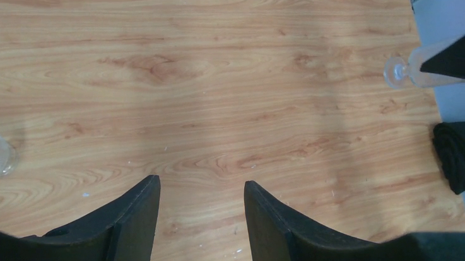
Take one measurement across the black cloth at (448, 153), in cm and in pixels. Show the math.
Actual size ≈ 13.6 cm
Endpoints: (448, 123), (448, 181)
Apparent size = 181 - 123 = 58 px
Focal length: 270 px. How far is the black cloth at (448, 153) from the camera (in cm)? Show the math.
Distance = focal length × actual size / apparent size = 270 × 13.6 / 58 = 63.3 cm
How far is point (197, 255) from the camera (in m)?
0.46
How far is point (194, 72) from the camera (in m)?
0.50
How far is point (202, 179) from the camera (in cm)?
47.6
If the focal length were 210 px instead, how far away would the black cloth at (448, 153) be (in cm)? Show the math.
Distance = focal length × actual size / apparent size = 210 × 13.6 / 58 = 49.2 cm
